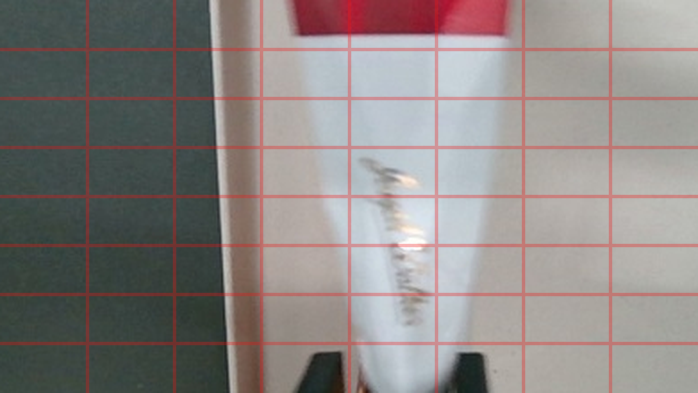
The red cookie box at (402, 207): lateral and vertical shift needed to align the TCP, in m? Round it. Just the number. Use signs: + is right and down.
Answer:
0.00, -0.05
